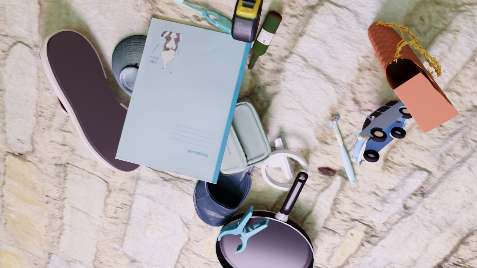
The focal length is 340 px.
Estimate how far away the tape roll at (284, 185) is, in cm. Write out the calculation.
Edge pixels: (267, 183), (300, 154)
Physical size across the view ≈ 8.7 cm
Size in the image = √((300 − 267)² + (183 − 154)²) = 44 px
Depth = focal length × physical size / size in the image = 340 × 8.7 / 44 = 67.2 cm
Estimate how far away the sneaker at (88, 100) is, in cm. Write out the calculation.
Edge pixels: (55, 31), (128, 171)
Physical size across the view ≈ 31.2 cm
Size in the image = √((128 − 55)² + (171 − 31)²) = 158 px
Depth = focal length × physical size / size in the image = 340 × 31.2 / 158 = 67.1 cm
